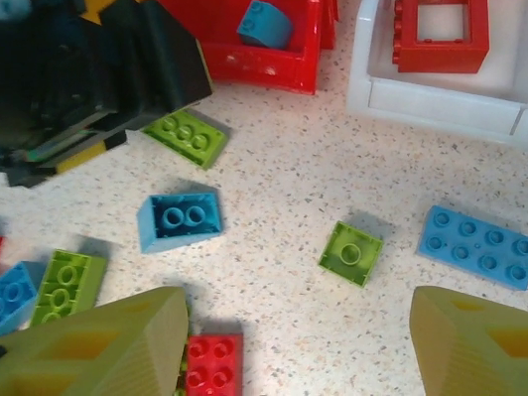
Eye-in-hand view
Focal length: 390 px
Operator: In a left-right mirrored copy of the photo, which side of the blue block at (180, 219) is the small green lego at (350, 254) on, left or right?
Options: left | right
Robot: left
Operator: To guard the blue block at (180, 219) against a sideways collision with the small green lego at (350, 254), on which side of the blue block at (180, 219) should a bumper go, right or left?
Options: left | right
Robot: right
